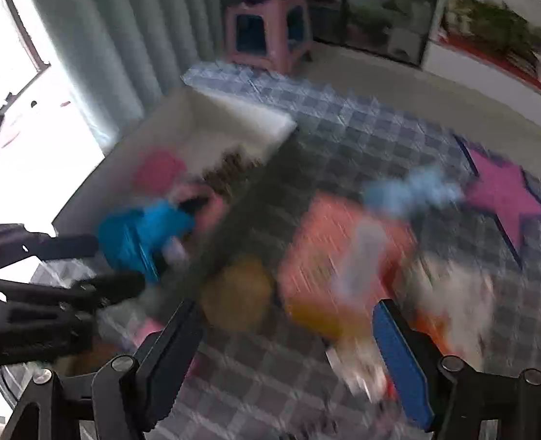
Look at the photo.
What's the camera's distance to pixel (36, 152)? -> ~137.5 cm
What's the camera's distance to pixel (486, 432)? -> ~21.9 cm
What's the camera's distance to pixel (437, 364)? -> ~7.1 cm
